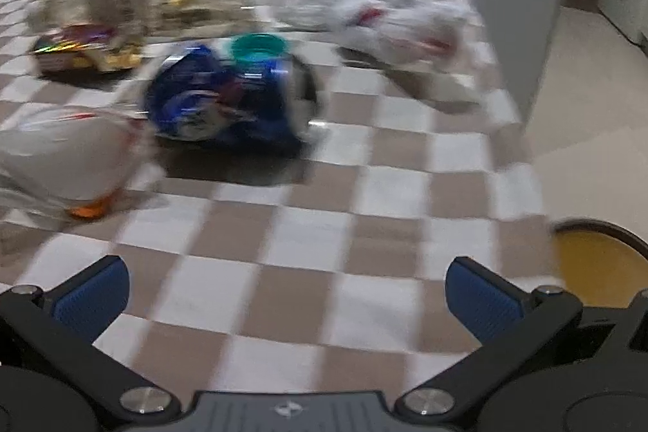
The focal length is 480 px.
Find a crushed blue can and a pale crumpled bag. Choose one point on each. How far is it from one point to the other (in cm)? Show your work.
Crushed blue can: at (218, 98), depth ~ 26.2 cm
Pale crumpled bag: at (63, 162), depth ~ 24.6 cm
Offset in the image plane ~ 9.3 cm
Depth offset = 26.2 - 24.6 = 1.6 cm
Straight-line distance = sqrt(offset in the image plane**2 + depth offset**2) = sqrt(9.3**2 + 1.6**2) = 9.4 cm
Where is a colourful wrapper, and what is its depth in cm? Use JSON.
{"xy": [82, 52], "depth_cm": 35.6}
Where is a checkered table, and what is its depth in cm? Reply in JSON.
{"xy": [223, 258], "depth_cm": 22.9}
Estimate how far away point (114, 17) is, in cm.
41.1
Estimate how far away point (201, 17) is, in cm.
43.2
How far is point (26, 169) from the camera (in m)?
0.245
